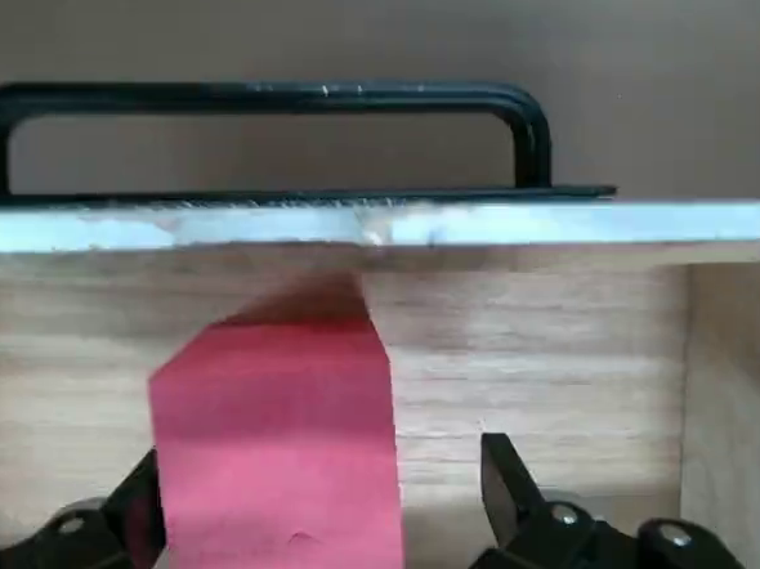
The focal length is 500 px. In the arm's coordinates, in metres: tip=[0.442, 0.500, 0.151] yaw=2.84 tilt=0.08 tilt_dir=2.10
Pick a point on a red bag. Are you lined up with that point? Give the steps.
Red bag: at (276, 434)
Spot straight below the gripper: (338, 436)
Error right in the picture ≈ -0.014 m
Error up in the picture ≈ 0.022 m
Picture right, in the arm's axes = (cos(yaw), sin(yaw)) = (cos(2.84), sin(2.84)) = (-0.955, 0.297)
Picture up, in the arm's axes = (-sin(yaw), cos(yaw)) = (-0.297, -0.955)
Move = error right × picture right + error up × picture up = -0.014 × (-0.955, 0.297) + 0.022 × (-0.297, -0.955) = (0.007, -0.025) m
Target = tip + move = (0.442, 0.500) + (0.007, -0.025) = (0.449, 0.475) m
Distance to move = √(0.007² + (-0.025)²) = 0.026 m
Lined up (within 0.02 m)? 0.026 ≥ 0.02, so no
